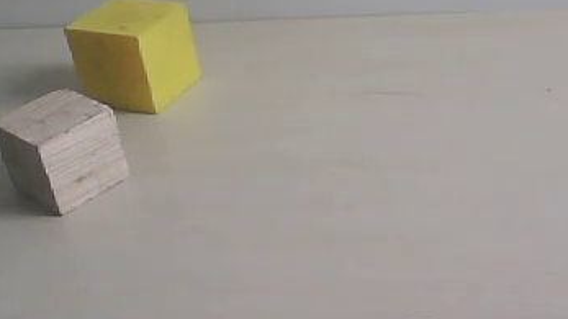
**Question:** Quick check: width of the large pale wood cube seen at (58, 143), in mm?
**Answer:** The large pale wood cube seen at (58, 143) is approximately 70 mm in width.

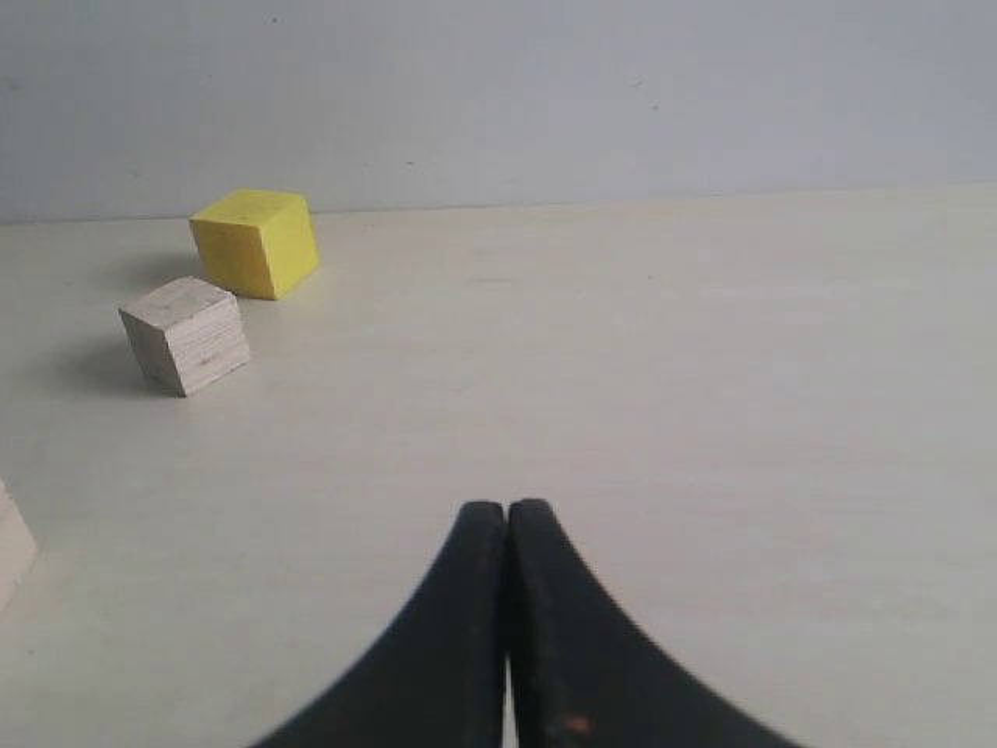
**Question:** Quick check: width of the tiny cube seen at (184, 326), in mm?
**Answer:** The tiny cube seen at (184, 326) is approximately 72 mm in width.

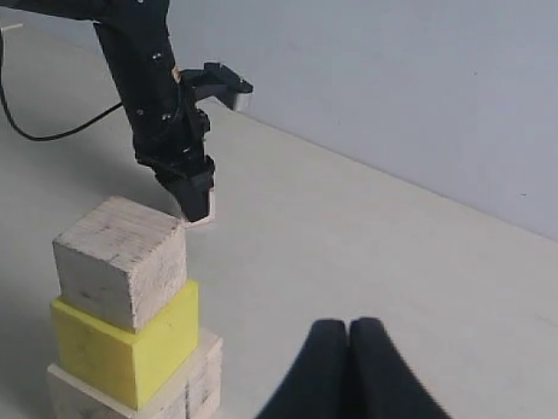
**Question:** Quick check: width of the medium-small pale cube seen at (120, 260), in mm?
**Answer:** The medium-small pale cube seen at (120, 260) is approximately 73 mm in width.

